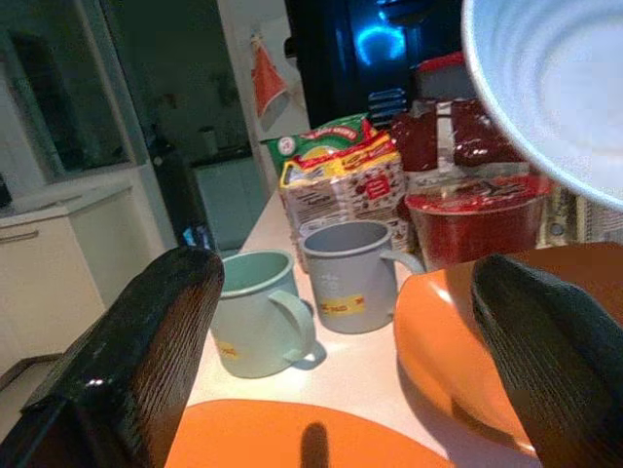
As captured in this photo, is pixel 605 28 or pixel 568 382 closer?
pixel 568 382

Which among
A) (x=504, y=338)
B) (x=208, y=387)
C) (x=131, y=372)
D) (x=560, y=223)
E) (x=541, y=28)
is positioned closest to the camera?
(x=131, y=372)

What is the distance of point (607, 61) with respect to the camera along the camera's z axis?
0.613 feet

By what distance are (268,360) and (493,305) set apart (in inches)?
9.60

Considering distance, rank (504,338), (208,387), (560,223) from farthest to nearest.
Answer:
(560,223) → (208,387) → (504,338)

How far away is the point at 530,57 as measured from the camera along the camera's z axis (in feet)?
0.618

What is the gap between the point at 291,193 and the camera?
17.65 inches

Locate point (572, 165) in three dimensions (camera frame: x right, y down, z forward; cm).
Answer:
(11.5, -3.0, 17.4)

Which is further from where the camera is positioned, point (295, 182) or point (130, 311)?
point (295, 182)

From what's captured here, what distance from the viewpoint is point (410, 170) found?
46.1cm

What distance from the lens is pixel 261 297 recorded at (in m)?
0.290

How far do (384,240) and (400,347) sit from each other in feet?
0.383

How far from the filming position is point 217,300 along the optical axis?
3.93 inches

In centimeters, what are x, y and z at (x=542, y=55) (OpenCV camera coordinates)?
(11.0, -8.6, 19.0)

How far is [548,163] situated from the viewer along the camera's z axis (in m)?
0.139

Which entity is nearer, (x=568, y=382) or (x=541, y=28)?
(x=568, y=382)

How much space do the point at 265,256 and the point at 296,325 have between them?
7.4 centimetres

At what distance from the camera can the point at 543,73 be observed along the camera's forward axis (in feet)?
0.624

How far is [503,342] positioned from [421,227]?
307 mm

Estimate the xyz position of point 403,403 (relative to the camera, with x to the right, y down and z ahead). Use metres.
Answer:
(0.058, 0.111, 0.258)

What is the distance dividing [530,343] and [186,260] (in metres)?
0.072

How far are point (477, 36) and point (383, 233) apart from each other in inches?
8.75

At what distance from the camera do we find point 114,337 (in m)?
0.062
